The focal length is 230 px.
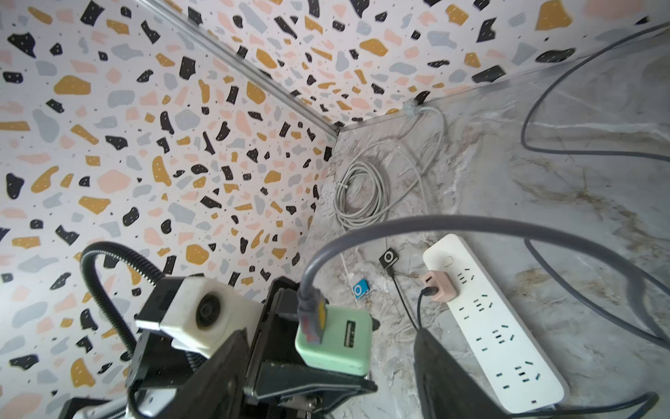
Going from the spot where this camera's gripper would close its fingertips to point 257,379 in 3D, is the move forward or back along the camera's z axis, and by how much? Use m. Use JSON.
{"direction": "forward", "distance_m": 0.057}

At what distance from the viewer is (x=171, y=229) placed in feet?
2.176

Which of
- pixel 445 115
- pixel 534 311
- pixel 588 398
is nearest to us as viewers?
pixel 588 398

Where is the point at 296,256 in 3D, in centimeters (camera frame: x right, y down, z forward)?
(-12.6, 16.9, 88.7)

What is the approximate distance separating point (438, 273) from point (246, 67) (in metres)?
0.727

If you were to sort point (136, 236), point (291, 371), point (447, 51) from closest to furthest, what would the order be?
point (291, 371) < point (447, 51) < point (136, 236)

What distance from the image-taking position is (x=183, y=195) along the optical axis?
26.42 inches

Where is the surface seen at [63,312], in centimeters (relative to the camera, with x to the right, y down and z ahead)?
(-63.0, 23.1, 55.3)

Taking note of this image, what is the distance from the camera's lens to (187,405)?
0.061 meters

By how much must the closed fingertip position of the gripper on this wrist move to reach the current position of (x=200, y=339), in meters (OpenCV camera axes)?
(-0.074, 0.019, 0.038)

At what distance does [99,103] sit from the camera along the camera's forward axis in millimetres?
557

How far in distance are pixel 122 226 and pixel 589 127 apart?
3.148 feet

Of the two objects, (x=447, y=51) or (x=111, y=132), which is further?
(x=111, y=132)

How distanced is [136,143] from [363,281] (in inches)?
25.99

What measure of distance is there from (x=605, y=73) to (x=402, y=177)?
34.4 centimetres

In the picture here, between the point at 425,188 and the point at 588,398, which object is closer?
the point at 588,398

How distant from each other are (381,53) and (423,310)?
1.669 ft

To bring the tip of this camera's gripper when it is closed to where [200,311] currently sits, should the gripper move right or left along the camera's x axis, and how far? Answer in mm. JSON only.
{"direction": "left", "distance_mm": 76}

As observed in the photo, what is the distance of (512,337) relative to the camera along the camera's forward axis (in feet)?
1.020

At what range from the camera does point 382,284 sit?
52.5cm

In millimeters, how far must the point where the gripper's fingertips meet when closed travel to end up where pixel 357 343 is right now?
28

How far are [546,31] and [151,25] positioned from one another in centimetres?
84.0

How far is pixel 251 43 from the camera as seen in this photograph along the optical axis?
24.52 inches

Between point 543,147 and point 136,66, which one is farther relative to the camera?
point 136,66

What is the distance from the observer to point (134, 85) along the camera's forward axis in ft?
1.927

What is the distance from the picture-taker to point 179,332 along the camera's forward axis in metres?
0.124

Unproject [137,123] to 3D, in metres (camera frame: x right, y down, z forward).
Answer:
(-0.493, -0.201, 0.600)
